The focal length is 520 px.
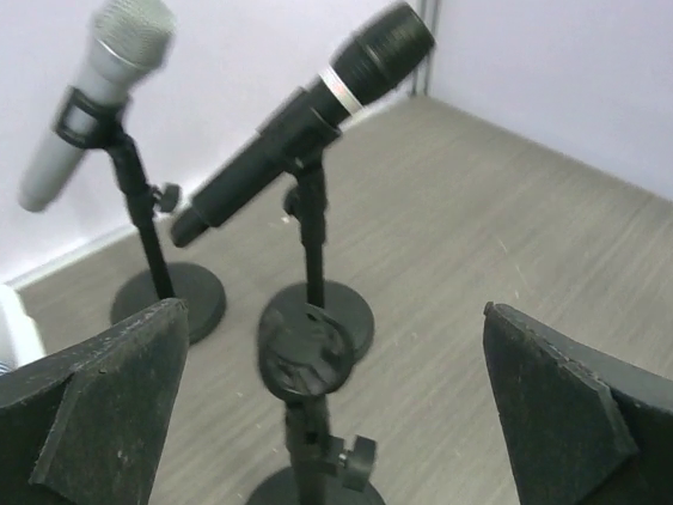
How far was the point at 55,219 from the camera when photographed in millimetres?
572

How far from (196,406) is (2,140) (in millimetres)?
319

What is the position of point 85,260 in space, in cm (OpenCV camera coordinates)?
(-28.0, 0.9, 57.7)

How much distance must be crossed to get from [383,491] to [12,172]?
0.463 metres

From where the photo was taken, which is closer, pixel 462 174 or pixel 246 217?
pixel 246 217

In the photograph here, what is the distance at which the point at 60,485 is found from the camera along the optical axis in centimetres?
8.3

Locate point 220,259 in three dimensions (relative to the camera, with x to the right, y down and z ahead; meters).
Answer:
(-0.129, 0.007, 0.579)

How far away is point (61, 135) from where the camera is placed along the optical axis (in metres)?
0.376

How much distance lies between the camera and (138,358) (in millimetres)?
114

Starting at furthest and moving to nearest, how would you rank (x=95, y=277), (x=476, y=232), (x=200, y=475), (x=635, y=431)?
(x=476, y=232)
(x=95, y=277)
(x=200, y=475)
(x=635, y=431)

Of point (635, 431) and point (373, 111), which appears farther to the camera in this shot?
point (373, 111)

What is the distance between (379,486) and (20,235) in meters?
0.448

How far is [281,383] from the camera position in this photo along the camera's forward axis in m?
0.204

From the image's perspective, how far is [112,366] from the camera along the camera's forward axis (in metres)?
0.101

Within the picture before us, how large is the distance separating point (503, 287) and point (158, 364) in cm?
48.0

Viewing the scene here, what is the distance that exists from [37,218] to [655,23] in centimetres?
75.7

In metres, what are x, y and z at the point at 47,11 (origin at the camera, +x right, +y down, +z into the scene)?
(-0.267, -0.222, 0.474)

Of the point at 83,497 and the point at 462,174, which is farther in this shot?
the point at 462,174

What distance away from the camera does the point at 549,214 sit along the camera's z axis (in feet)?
2.114

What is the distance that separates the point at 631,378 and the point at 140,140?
606 mm

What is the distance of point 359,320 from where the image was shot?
49.8 cm

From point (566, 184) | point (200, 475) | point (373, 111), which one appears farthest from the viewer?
point (373, 111)

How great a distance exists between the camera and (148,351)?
120mm
